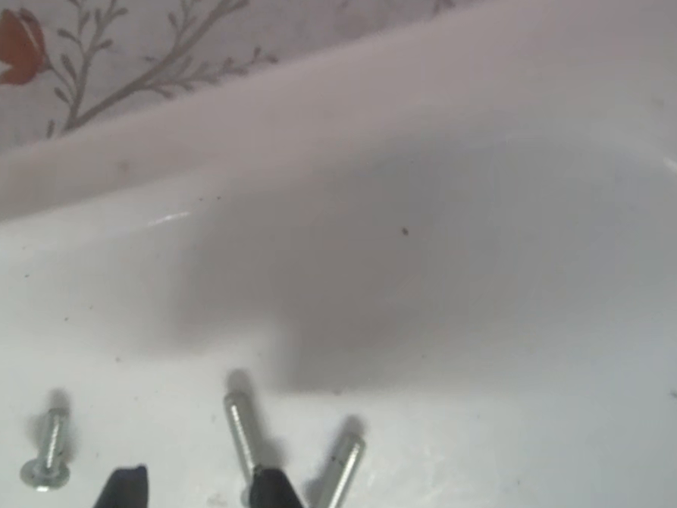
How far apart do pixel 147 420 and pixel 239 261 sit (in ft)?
0.145

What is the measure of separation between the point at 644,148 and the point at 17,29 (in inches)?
4.92

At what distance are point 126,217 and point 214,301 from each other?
26 mm

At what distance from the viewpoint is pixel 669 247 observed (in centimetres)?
11.1

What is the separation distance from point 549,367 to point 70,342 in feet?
0.334

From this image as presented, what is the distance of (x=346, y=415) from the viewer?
0.389 feet

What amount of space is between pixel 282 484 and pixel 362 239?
1.79 inches

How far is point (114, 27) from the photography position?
0.099m

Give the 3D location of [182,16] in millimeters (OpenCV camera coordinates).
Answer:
(-32, -46, 99)

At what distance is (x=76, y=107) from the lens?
10.2 centimetres

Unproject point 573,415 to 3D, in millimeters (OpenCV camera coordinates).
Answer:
(43, 29, 119)

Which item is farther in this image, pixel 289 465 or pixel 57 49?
pixel 289 465

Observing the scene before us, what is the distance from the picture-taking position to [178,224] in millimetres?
105

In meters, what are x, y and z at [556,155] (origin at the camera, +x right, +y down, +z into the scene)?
(0.037, -0.017, 0.105)

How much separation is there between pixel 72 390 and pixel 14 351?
17mm

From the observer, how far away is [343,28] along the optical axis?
10.2 centimetres

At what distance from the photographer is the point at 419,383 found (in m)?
0.117

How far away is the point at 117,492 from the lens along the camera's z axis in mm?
82

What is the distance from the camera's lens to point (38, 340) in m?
0.111
